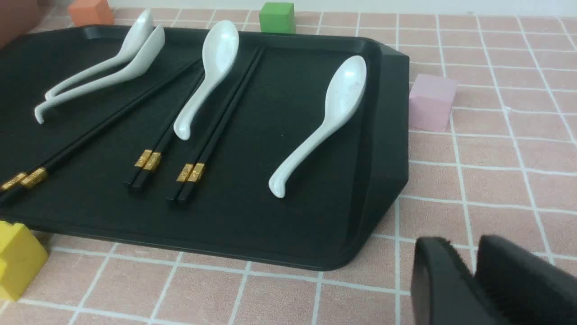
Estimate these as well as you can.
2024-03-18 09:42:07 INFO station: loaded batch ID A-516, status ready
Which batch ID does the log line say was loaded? The log line says batch A-516 was loaded.
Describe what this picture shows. A black tray holding white spoons and black chopsticks with gold bands sits on a pale tiled-looking surface, with several colored blocks around it and a dark gripper at the lower right edge.
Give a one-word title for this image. Utensils
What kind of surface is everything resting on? It is resting on a pale surface with a grid of light lines, like tiles.
Estimate how far from the lens the yellow block @ (18, 259) is. (Unit: cm) Leave out the unit. 26.3
